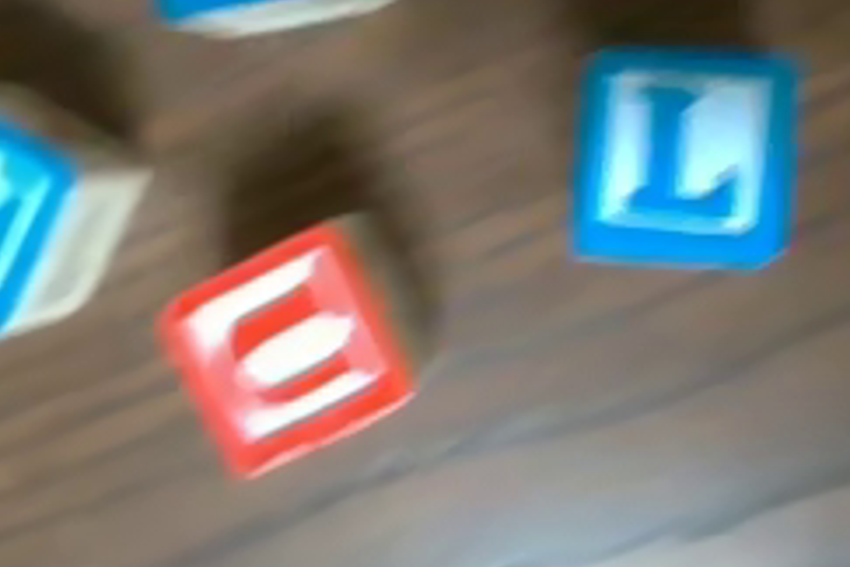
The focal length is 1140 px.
[INFO] estimated width of the red block: 1.4in
[INFO] the red block distance to camera: 6.8in
